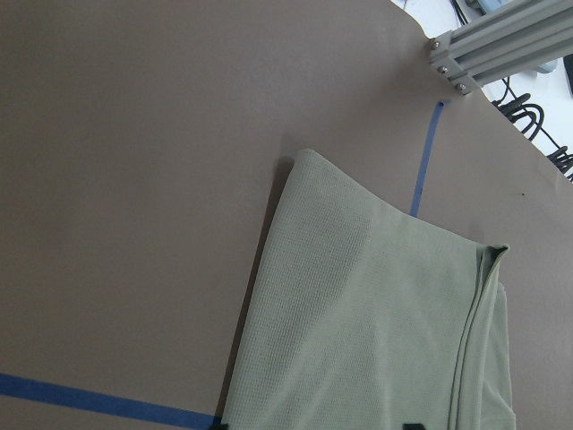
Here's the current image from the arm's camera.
Estimate the camera's range to the spot at column 474, row 174. Answer in centimeters. 47 cm.
What's the camera's distance to the spot at column 347, row 395 in centimeters? 33 cm.
Say how much deeper the spot at column 501, row 358 sits than the spot at column 263, row 304. Answer in centimeters. 16 cm.
How far would I have to move to get from the spot at column 28, row 362 to the spot at column 347, row 395 in a straight line in centimeters? 23 cm.
Checking: how far is the spot at column 235, row 30 from my camera right now in centimeters? 31 cm.
Depth of the spot at column 60, row 279 from the viewer in centimeters? 23 cm.
